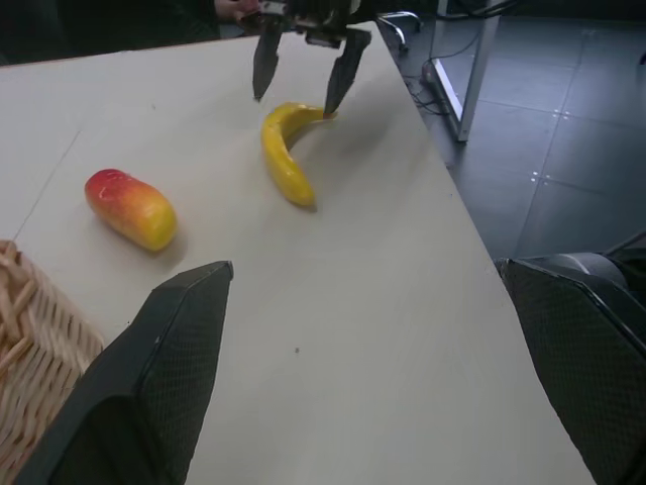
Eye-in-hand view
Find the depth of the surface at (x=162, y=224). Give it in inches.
12.5
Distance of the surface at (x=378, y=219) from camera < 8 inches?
No.
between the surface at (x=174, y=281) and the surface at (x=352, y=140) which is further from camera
surface at (x=352, y=140)
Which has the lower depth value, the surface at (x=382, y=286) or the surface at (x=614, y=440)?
surface at (x=614, y=440)
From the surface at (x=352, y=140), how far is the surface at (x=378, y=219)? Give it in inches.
4.6
